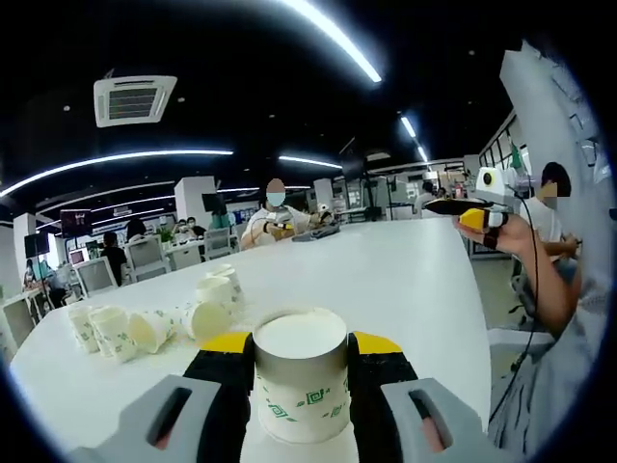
range to pixel (140, 175) (feet)	11.6
measured depth of pixel (354, 72) (feet)	6.5
foreground pick, pixel (347, 265) vs pixel (342, 374)	pixel (342, 374)
pixel (221, 275) to pixel (210, 249) dist (feet)	8.6
pixel (312, 171) camera distance (feet)	18.3
farther object (pixel (221, 275) | pixel (210, 249))	pixel (210, 249)
